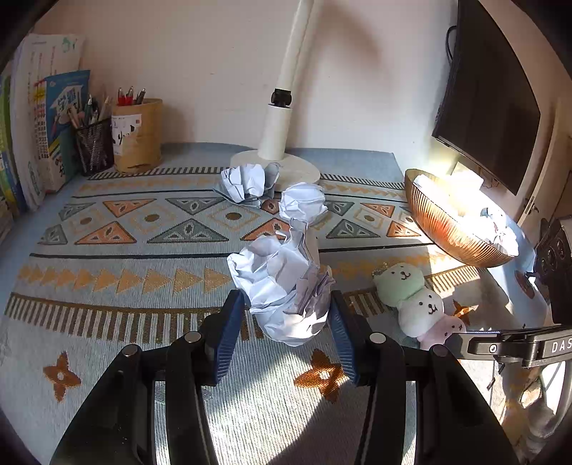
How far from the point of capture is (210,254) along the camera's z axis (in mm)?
199

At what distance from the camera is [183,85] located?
0.305 metres

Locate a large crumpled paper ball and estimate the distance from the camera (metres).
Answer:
(282, 286), 0.089 metres

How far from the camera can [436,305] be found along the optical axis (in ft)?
0.506

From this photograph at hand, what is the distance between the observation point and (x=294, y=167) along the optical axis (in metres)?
0.369

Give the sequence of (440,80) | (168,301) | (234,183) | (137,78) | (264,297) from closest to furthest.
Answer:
(264,297) → (168,301) → (234,183) → (137,78) → (440,80)

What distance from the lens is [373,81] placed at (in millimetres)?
370

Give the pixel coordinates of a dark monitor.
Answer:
(489, 106)

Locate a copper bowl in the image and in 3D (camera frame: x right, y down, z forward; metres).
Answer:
(449, 229), at (0.220, -0.013, 0.230)

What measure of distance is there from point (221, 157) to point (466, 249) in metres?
0.434

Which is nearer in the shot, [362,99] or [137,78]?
[137,78]

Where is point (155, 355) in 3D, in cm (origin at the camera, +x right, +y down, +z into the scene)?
(-4.8, 4.3, 6.3)

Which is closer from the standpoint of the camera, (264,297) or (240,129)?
(264,297)

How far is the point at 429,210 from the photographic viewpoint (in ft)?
0.836

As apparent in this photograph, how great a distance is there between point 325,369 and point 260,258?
9.7 cm

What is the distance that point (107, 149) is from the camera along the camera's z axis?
28.1 cm

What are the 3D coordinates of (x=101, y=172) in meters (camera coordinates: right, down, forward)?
(-0.330, -0.120, 0.284)

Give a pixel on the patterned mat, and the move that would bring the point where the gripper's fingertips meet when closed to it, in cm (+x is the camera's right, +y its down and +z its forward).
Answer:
[143,286], offset (-11.7, 0.5, 2.4)

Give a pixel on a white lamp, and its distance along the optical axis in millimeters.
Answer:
(279,143), 360 millimeters

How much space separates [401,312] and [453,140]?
20.03 inches

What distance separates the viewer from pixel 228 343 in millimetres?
81

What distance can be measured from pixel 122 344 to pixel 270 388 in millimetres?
108
